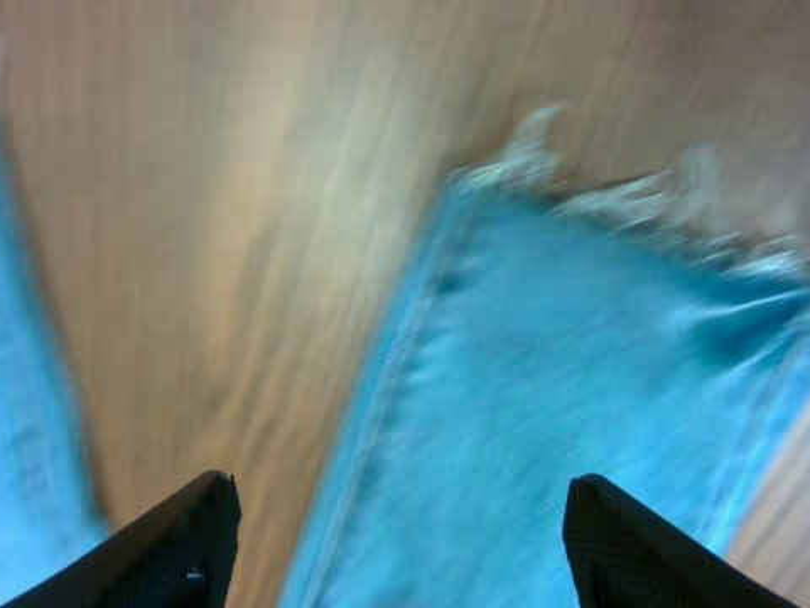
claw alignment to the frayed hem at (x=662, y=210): 8 centimetres right, then 3 centimetres up.
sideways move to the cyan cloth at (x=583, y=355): 6 centimetres right.
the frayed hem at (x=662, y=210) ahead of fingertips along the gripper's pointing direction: 9 centimetres.
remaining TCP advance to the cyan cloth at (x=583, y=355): 9 centimetres.
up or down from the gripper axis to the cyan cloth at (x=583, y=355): Down.
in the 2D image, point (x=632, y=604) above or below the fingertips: Below.
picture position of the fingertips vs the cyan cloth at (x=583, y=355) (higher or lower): Lower.
